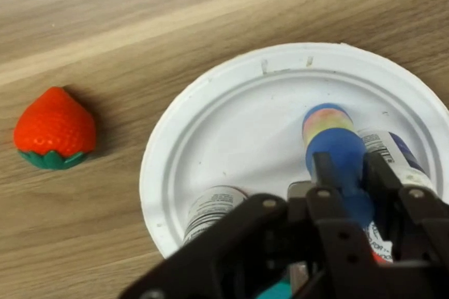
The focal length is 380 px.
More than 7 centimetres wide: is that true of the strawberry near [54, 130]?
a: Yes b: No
b
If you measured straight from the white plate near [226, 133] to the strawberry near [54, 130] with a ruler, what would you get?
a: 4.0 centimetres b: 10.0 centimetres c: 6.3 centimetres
b
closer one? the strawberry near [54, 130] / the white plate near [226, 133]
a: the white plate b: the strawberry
b
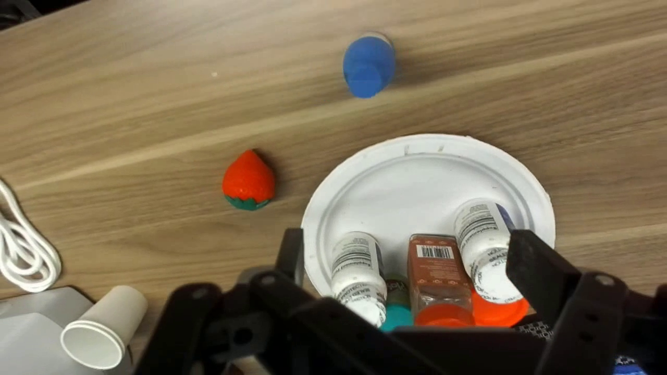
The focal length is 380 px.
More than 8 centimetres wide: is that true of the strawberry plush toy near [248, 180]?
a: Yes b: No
b
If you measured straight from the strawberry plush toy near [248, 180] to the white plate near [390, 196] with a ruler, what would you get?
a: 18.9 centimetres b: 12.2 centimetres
b
